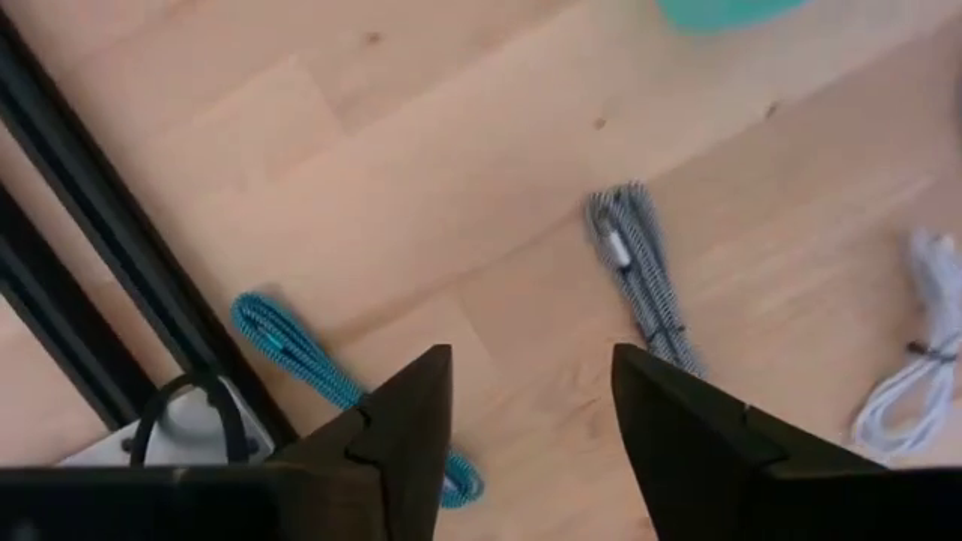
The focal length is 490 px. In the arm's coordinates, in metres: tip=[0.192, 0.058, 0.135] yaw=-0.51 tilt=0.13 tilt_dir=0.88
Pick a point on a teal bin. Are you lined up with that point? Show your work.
Teal bin: pixel (710, 21)
Going straight down, the gripper lands at: (498, 246)
Gap right in the picture ≈ 0.105 m
Gap up in the picture ≈ 0.111 m
Picture right, in the arm's axes = (cos(yaw), sin(yaw)) = (cos(-0.51), sin(-0.51)) = (0.873, -0.488)
Picture up, in the arm's axes = (-sin(yaw), cos(yaw)) = (0.488, 0.873)
Move = gap right × picture right + gap up × picture up = 0.105 × (0.873, -0.488) + 0.111 × (0.488, 0.873) = (0.146, 0.046) m
Target = tip + move = (0.192, 0.058) + (0.146, 0.046) = (0.338, 0.104) m
Length of the move = √(0.146² + 0.046²) = 0.153 m
Lined up (within 0.02 m)? 0.153 ≥ 0.02, so no
